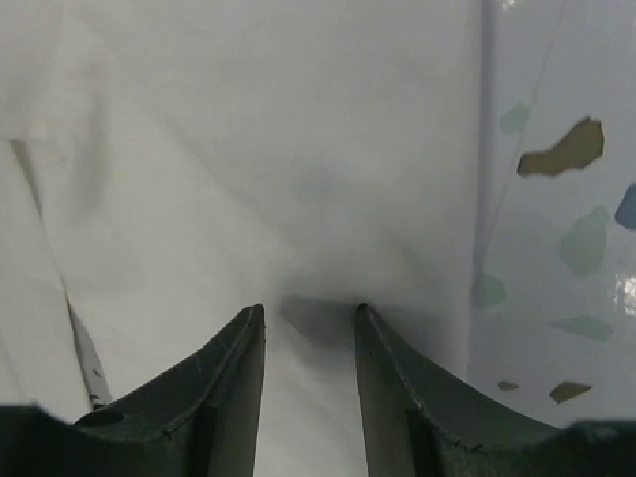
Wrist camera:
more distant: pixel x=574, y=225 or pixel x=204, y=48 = pixel x=204, y=48
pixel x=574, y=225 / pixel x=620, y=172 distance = 1.5 centimetres
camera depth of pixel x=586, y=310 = 13.0 centimetres
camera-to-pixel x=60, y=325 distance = 20.3 centimetres
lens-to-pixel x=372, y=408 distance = 11.0 centimetres
